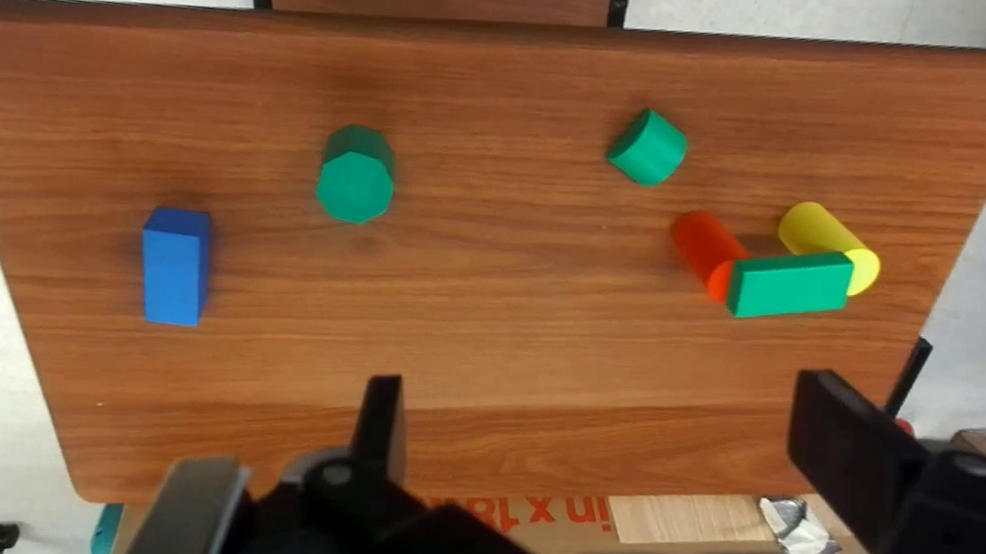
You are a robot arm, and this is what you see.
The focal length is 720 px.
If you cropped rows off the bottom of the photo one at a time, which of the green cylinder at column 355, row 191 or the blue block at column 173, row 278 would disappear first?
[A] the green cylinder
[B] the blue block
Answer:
B
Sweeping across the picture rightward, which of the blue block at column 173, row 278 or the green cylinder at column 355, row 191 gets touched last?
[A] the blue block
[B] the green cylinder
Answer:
B
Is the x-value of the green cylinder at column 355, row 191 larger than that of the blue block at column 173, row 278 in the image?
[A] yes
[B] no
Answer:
A
